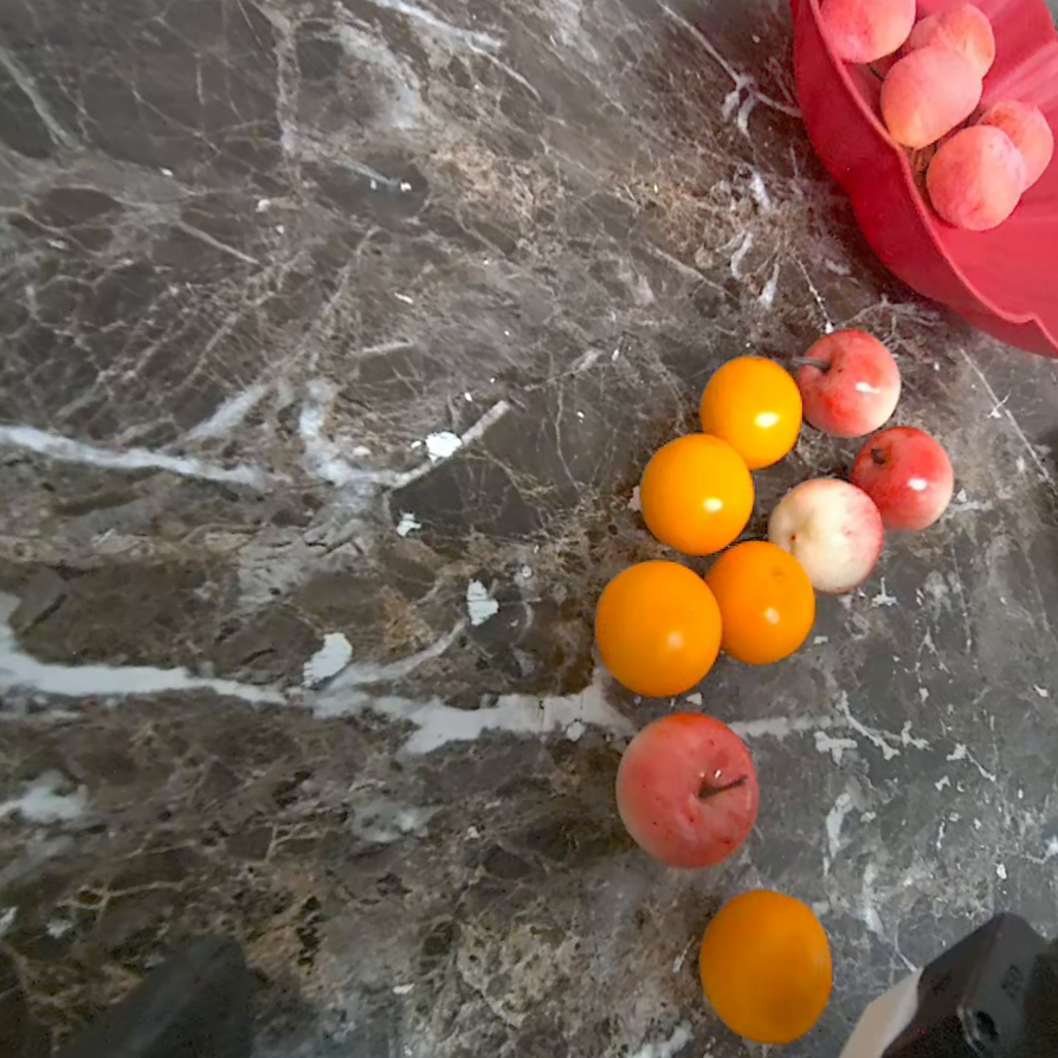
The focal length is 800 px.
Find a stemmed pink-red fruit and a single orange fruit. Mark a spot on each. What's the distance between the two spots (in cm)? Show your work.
Stemmed pink-red fruit: at (688, 791), depth ~ 18.8 cm
Single orange fruit: at (765, 966), depth ~ 19.2 cm
Difference in the image plane ~ 4.5 cm
Depth difference = 19.2 - 18.8 = 0.4 cm
Distance = sqrt(difference in the image plane**2 + depth difference**2) = sqrt(4.5**2 + 0.4**2) = 4.5 cm
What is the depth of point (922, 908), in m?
0.268
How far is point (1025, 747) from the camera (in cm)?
32.9
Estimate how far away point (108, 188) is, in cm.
17.3
